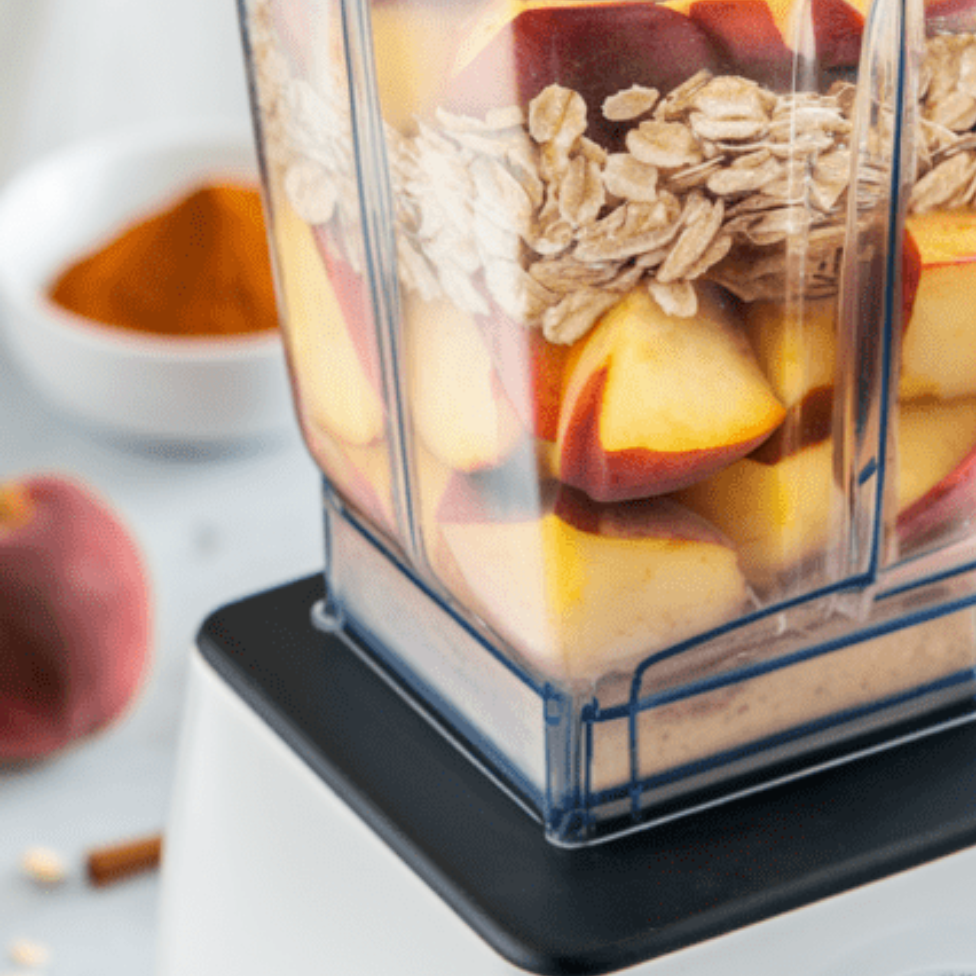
Is the blender pitcher seen at (690, 115) nearer the camera than the orange spice, or is it the reverse? Answer: the blender pitcher
Sanity check: how long is the orange spice really? In m, please. Answer: approximately 0.06 metres
What's the distance from my viewpoint to the peach slice seen at (589, 578)? In m, please. Answer: approximately 0.67 metres
